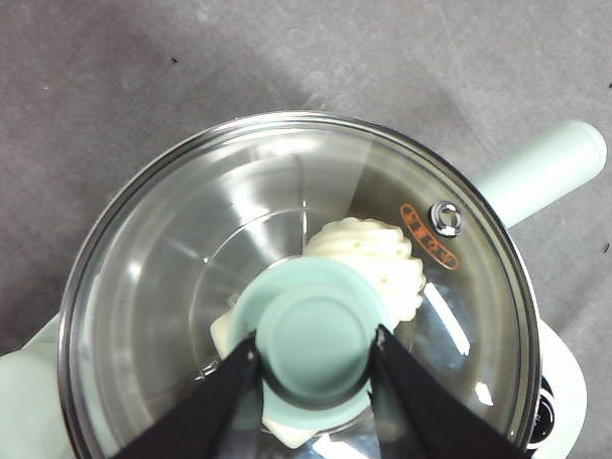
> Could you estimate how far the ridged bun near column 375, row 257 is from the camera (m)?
0.190 m
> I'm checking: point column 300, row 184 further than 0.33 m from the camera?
no
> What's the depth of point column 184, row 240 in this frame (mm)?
180 mm
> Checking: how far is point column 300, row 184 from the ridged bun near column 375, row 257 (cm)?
4.4 cm
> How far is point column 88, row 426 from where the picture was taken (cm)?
14.7 cm
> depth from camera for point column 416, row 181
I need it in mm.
177 mm
